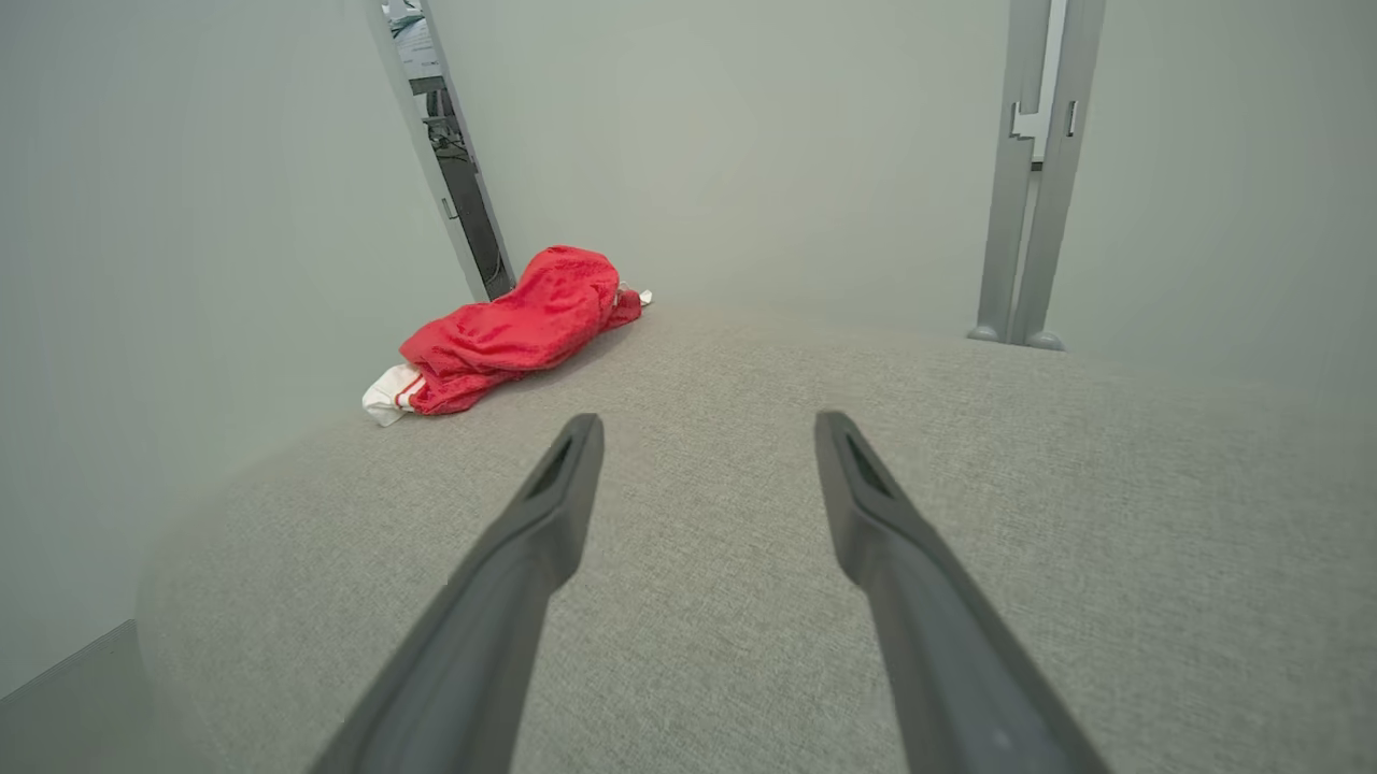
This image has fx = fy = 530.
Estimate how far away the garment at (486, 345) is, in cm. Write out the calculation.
Physical size ≈ 24.6 cm
Opposite edges: (369, 415), (615, 269)
Size in the image = √((615 - 369)² + (415 - 269)²) = 286 px
Depth = focal length · physical size / size in the image = 530 · 24.6 / 286 = 45.6 cm
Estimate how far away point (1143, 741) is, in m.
0.16
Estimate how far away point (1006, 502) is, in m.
0.25
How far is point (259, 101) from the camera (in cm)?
67.7
